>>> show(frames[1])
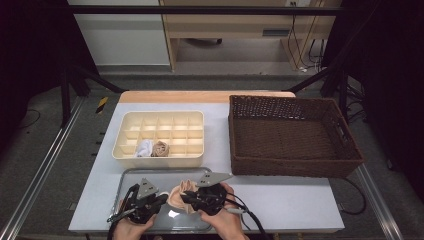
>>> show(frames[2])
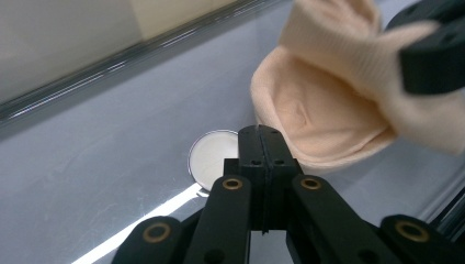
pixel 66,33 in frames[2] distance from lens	13 centimetres
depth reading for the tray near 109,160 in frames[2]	13 centimetres
